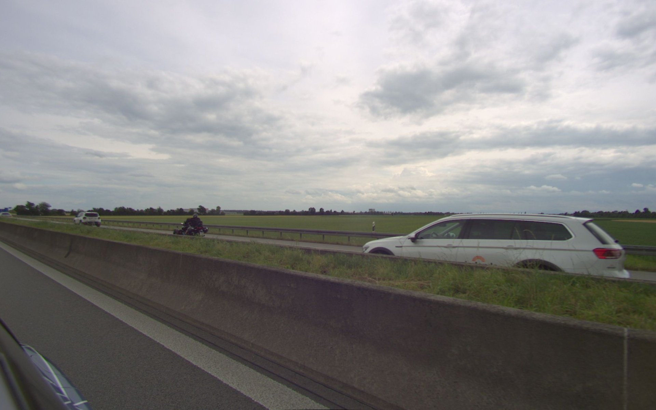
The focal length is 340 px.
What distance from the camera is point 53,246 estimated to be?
1051 cm

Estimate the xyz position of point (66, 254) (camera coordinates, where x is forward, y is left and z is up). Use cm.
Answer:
(923, 695, -132)

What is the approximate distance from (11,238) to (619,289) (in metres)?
21.8

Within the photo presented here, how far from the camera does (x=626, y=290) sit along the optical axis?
2.65 meters

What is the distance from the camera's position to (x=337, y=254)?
557 inches

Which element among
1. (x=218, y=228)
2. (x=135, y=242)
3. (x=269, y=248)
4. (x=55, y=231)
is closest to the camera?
(x=135, y=242)

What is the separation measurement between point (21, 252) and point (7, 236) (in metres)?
6.73

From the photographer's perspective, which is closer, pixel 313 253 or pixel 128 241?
pixel 128 241

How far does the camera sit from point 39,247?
11683 mm

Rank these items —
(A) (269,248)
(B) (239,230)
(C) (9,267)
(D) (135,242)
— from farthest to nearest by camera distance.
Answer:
(B) (239,230), (A) (269,248), (C) (9,267), (D) (135,242)

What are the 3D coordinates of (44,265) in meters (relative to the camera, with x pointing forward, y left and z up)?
(9.60, 7.85, -1.68)

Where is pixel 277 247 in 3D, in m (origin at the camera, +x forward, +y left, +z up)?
(17.61, 2.34, -2.17)

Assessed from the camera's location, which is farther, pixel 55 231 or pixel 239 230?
pixel 239 230

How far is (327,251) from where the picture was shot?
1528 cm

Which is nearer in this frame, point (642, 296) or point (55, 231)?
point (642, 296)

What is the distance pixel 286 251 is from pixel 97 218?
2976cm

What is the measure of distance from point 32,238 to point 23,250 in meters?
0.64

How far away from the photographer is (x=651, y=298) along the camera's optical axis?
99.7 inches

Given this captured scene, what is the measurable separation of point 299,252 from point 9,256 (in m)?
10.2

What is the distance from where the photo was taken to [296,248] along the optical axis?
55.4 ft

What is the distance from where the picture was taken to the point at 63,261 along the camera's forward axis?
8979mm

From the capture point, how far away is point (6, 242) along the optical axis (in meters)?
16.7

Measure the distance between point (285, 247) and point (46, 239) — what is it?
31.7ft
